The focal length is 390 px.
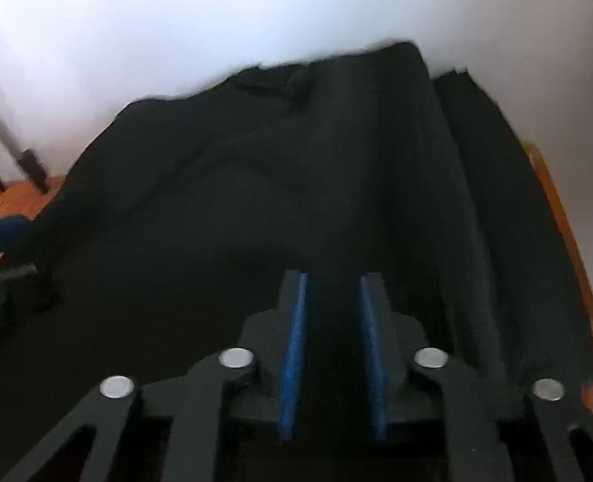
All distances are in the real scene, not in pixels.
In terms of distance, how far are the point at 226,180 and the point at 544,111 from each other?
9.25 inches

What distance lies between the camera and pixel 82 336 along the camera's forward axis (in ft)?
0.55

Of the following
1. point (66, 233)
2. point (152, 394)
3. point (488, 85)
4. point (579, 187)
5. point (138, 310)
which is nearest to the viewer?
point (152, 394)

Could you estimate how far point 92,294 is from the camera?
180 millimetres

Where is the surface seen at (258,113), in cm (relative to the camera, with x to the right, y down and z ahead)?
(-2.5, -8.0, 23.5)

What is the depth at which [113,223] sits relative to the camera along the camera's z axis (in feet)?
0.68

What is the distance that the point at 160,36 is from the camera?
9.25 inches

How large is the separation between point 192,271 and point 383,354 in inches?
4.71

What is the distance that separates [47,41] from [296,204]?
25.3cm

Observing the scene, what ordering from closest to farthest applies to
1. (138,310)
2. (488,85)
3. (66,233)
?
(138,310), (66,233), (488,85)

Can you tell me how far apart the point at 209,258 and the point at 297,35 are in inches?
6.03

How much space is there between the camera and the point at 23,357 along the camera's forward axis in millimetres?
162

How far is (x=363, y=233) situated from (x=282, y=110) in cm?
10.3

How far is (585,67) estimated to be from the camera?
0.650 ft

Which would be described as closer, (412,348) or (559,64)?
(412,348)

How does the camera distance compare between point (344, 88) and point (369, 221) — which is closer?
point (369, 221)

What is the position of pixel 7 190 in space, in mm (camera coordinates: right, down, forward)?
(-375, -49, 394)

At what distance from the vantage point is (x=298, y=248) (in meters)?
0.18

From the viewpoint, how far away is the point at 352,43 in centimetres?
22.6

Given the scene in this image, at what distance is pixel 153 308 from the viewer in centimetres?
17.3

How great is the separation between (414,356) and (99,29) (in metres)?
0.29

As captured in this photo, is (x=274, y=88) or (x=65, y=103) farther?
(x=65, y=103)

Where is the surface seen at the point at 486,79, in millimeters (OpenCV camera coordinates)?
(131, -110, 228)
